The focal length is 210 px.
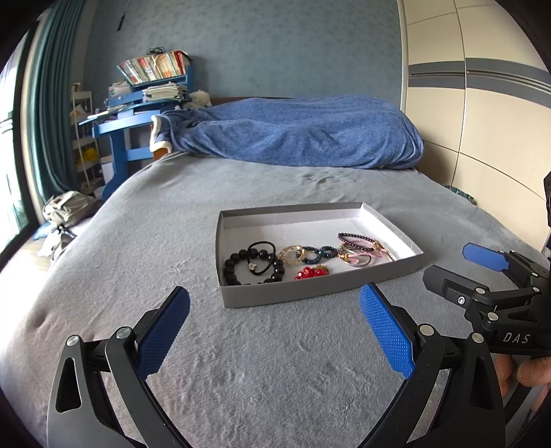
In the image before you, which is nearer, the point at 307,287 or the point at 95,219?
the point at 307,287

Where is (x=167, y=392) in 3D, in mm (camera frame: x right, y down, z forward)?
(-96, 146, 127)

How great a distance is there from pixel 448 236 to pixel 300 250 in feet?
1.229

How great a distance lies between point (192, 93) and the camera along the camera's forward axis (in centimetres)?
129.7

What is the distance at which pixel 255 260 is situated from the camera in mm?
302

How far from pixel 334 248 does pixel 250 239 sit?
0.137 meters

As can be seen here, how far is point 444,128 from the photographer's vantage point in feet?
3.649

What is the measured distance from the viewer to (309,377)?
15.5 centimetres

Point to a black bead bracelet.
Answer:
[237,267]

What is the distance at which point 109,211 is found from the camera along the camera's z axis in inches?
16.04

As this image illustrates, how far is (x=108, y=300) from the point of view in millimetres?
203

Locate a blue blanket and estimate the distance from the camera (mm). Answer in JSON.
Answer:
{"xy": [302, 134], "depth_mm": 909}

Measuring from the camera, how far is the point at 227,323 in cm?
20.7

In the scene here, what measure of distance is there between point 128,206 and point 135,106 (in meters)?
1.078

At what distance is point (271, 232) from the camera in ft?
1.228

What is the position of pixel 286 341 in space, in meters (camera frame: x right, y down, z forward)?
(0.011, 0.113, 0.191)

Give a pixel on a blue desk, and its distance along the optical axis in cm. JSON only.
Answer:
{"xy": [120, 127], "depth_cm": 106.9}

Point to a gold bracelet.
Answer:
(292, 254)

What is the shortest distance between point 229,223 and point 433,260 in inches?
15.07

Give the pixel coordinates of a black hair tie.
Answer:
(263, 258)

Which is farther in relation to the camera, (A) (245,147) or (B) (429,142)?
(B) (429,142)

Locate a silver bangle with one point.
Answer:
[357, 261]

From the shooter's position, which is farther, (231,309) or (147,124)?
(147,124)
